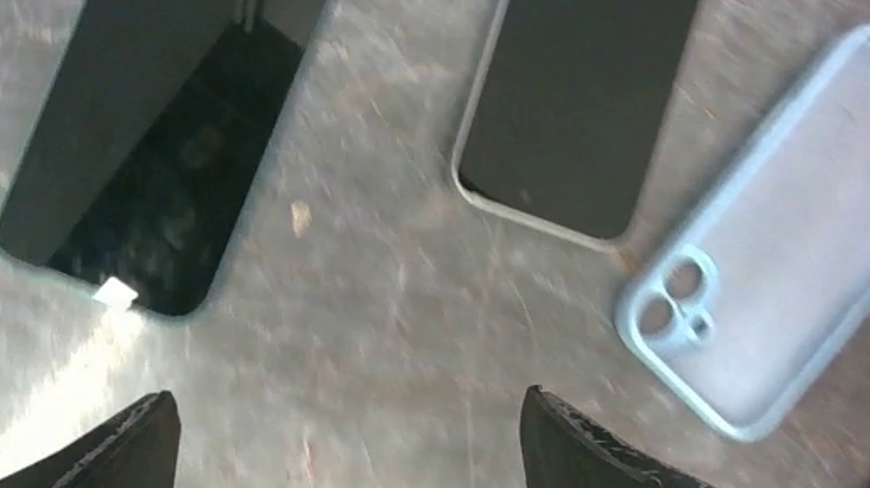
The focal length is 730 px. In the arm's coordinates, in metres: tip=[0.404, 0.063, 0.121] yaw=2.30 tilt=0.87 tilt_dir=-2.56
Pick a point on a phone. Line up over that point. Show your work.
Phone: at (573, 81)
Spot straight below the gripper: (302, 366)
Error right in the image ≈ 0.096 m
Error up in the image ≈ 0.100 m
Image right, in the arm's axes = (cos(yaw), sin(yaw)) = (cos(2.30), sin(2.30)) = (-0.666, 0.746)
Image up, in the arm's axes = (-sin(yaw), cos(yaw)) = (-0.746, -0.666)
Move = error right × image right + error up × image up = 0.096 × (-0.666, 0.746) + 0.100 × (-0.746, -0.666) = (-0.139, 0.005) m
New position = tip + move = (0.404, 0.063) + (-0.139, 0.005) = (0.265, 0.068) m
Length of the move = √((-0.139)² + 0.005²) = 0.139 m
Lined up before the move (within 0.02 m)? 0.139 ≥ 0.02, so no
